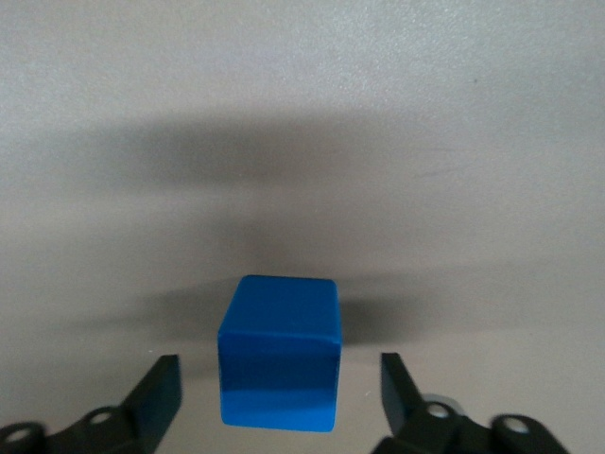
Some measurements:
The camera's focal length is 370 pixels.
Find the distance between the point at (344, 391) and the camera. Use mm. 213
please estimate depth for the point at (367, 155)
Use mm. 167
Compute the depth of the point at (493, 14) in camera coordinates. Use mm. 146
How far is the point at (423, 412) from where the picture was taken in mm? 106
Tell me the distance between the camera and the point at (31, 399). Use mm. 224
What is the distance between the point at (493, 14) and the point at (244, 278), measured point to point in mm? 161
